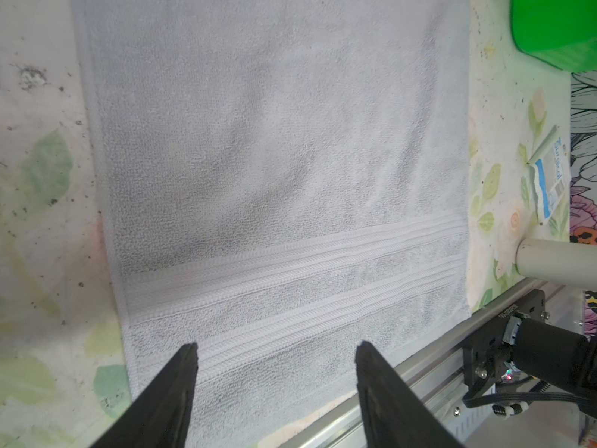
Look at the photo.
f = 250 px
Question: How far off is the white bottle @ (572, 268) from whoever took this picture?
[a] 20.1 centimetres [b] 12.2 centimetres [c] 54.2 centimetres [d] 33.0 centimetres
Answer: [d] 33.0 centimetres

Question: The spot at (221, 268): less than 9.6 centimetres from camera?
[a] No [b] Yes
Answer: [a] No

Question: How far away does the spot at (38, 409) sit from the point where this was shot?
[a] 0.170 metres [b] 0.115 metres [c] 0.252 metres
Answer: [b] 0.115 metres

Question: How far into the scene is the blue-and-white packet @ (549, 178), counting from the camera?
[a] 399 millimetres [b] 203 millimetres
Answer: [a] 399 millimetres

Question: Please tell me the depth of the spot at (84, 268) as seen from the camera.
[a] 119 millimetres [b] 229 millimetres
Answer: [a] 119 millimetres

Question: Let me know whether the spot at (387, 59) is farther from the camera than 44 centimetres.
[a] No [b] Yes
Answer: [a] No

